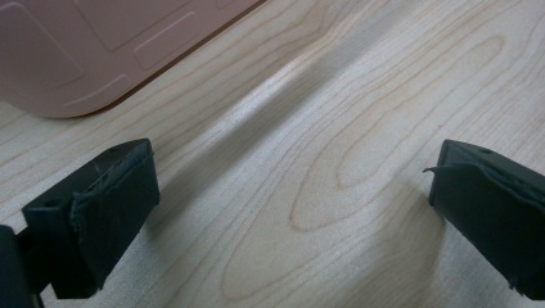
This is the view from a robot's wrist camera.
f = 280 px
Guess how far the bin at 97,44 is from the lens. I need it in centimeters.
8.5 centimeters

What depth would a depth sensor at the camera report for the point at 508,49? I need it in centimeters.
12.2 centimeters

Depth to the point at 530,172, please. I need it in centimeters.
6.4 centimeters

Is the point at 521,105 farther from the camera than the point at 392,275, or is it the other way around?
the point at 521,105

